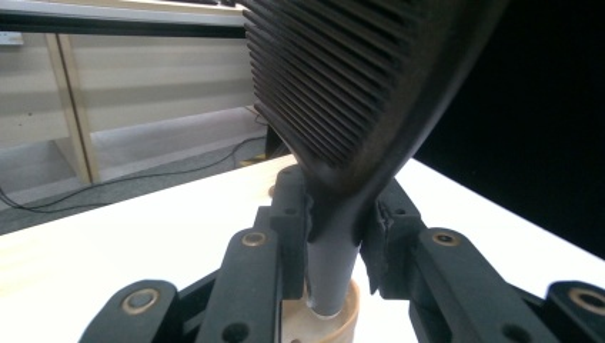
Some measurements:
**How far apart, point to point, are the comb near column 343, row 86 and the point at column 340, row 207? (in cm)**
My estimate is 3.4 cm.

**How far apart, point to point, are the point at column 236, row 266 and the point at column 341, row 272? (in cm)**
My estimate is 6.0 cm.

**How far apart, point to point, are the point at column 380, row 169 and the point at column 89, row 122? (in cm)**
My estimate is 143.2 cm.

